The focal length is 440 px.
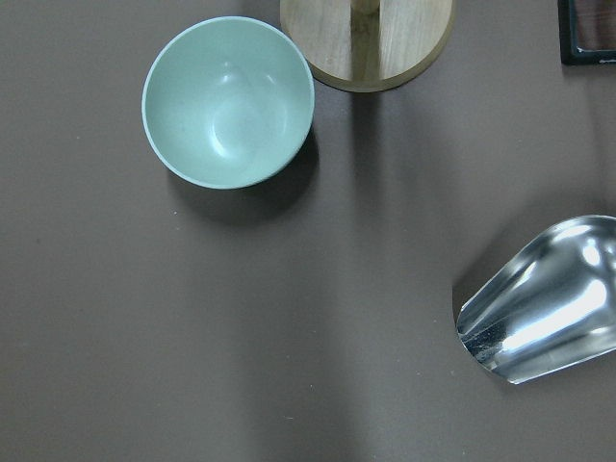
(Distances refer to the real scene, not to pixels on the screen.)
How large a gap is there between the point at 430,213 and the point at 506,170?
7.1 centimetres

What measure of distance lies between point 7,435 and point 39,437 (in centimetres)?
3.2

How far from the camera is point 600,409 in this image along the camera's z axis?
0.345 m

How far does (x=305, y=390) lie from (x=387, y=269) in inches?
4.80

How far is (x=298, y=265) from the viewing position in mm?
380

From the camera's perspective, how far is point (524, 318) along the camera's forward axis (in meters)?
0.340

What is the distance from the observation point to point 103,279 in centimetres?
39.8

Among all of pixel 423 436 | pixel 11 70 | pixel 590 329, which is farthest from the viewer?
pixel 11 70

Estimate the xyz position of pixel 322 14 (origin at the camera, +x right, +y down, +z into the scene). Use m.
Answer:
(0.012, -0.186, 0.386)

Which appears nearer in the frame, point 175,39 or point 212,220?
point 175,39

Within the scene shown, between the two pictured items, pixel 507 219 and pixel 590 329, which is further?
pixel 507 219

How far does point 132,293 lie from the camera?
0.394 metres

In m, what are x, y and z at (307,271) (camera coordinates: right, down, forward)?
(-0.001, 0.036, 0.379)

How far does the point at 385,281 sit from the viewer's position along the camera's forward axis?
0.371 metres

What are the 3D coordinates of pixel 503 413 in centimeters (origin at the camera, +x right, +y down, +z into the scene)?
(15.4, 14.6, 35.2)

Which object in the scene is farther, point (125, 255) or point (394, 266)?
point (125, 255)

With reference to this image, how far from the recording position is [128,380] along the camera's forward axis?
1.275 ft

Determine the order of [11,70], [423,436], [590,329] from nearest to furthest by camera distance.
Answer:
[590,329], [423,436], [11,70]

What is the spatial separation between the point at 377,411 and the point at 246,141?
25.2 cm

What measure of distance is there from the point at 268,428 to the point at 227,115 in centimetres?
27.0

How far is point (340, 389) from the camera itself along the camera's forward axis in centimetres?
36.8

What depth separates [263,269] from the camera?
0.383m

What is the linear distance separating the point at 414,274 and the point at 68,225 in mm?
312
